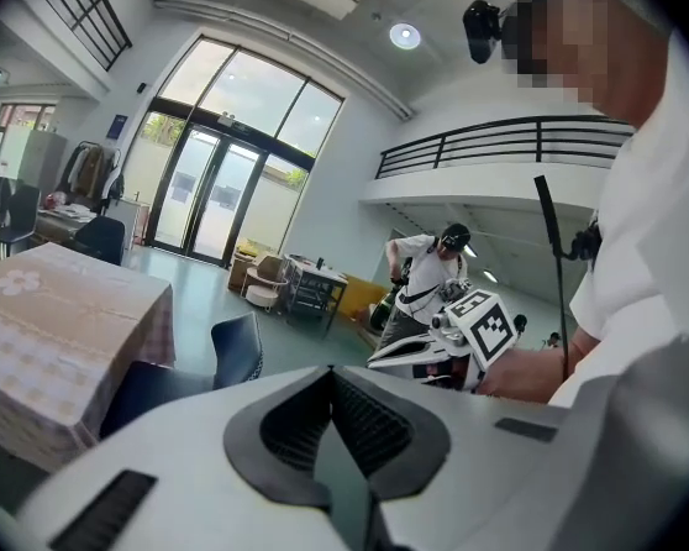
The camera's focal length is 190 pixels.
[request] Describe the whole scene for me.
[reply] A gripper is in the foreground of a bright, high-ceilinged room, with a person in a white shirt close by on the right and another person in a black cap and white T-shirt further back. A table with a checked cloth and dark chairs are on the left, and tall glass doors are at the back. A balcony with black railings runs along the upper right.
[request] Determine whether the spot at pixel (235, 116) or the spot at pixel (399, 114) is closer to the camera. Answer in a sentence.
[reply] The nearer one is the spot at pixel (235, 116).
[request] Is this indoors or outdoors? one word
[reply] Indoors
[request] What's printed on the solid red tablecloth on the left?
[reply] The tablecloth isn't solid red, it's beige and white checked with a pale flower on it.
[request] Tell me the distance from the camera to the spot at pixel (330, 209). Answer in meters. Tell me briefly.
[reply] Approximately 3.8 m.
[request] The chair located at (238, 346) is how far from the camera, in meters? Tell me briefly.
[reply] Estimated at 0.5 m.
